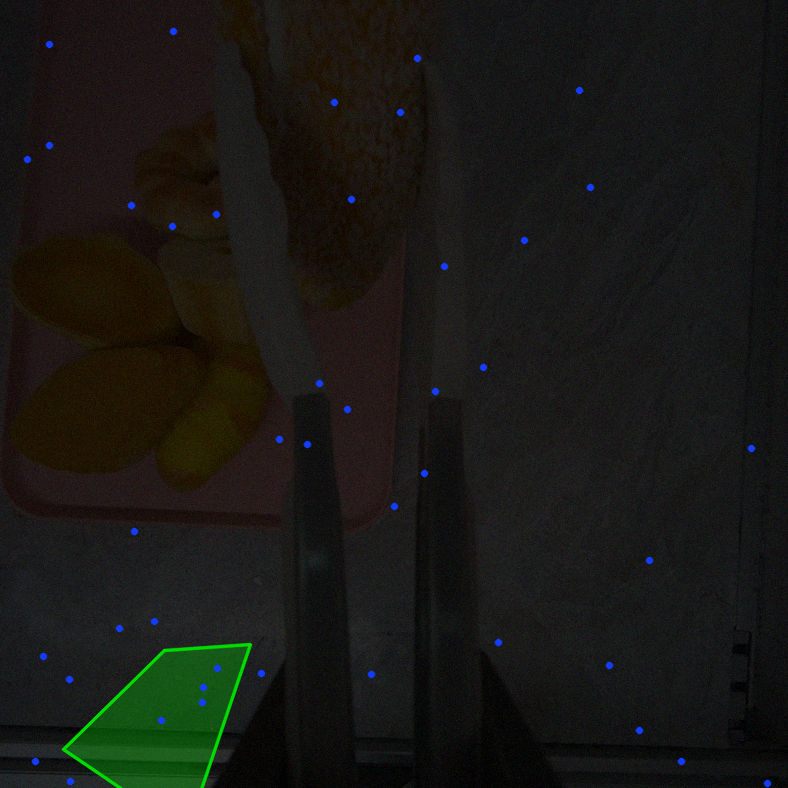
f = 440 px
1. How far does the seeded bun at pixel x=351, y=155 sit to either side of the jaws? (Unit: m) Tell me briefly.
About 0.007 m to the left, I think.
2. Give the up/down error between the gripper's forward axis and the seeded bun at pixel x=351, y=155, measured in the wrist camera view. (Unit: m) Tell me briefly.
About 0.094 m up.
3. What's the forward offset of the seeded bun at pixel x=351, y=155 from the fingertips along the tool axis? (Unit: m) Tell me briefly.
Roughly 0.064 m ahead of the tips.
